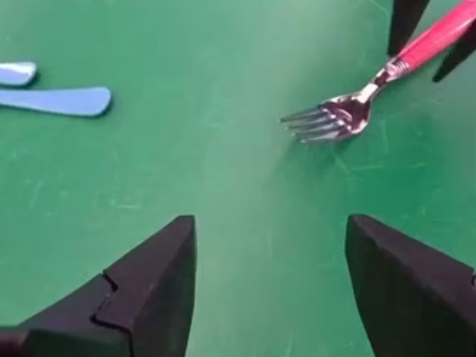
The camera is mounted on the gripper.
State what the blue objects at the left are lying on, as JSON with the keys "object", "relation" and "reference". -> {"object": "blue objects", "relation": "on", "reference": "green surface"}
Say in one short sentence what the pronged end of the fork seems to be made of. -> It seems to be made of shiny metal.
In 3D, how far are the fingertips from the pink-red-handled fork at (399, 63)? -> 19.0 cm
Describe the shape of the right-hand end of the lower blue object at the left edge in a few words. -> smooth and rounded
